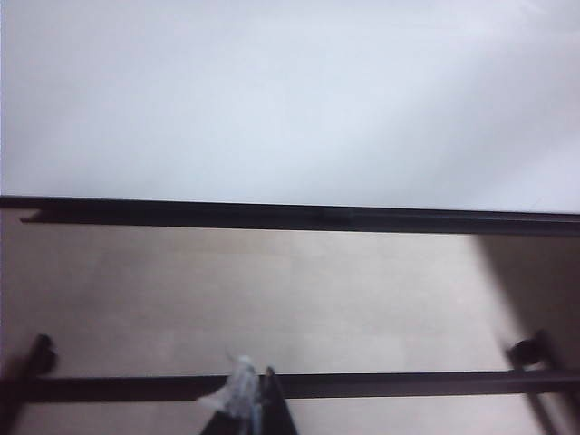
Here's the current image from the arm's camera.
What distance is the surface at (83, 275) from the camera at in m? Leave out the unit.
1.28
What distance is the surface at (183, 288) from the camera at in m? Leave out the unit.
1.26
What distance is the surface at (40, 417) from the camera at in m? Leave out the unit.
0.93
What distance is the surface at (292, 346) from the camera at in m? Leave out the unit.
1.12
